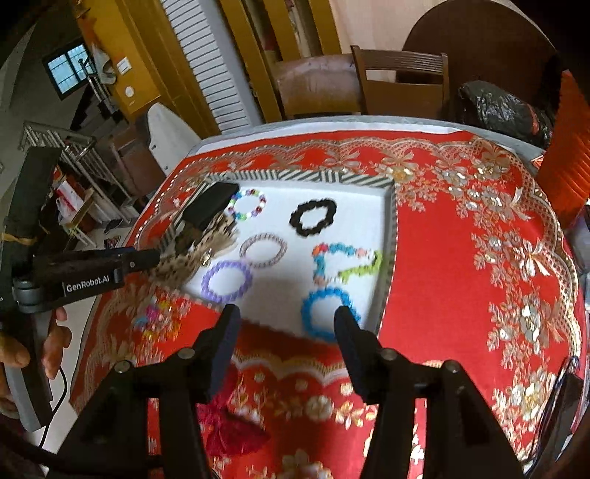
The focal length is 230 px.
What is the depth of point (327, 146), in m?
0.423
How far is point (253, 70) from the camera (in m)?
0.772
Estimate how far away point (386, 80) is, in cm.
63.9
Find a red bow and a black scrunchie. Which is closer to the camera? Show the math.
Red bow: at (234, 436), depth ≈ 16.4 cm
Black scrunchie: at (316, 203), depth ≈ 32.4 cm
Compare the depths: 16.4 < 32.4
Closer to the camera: red bow
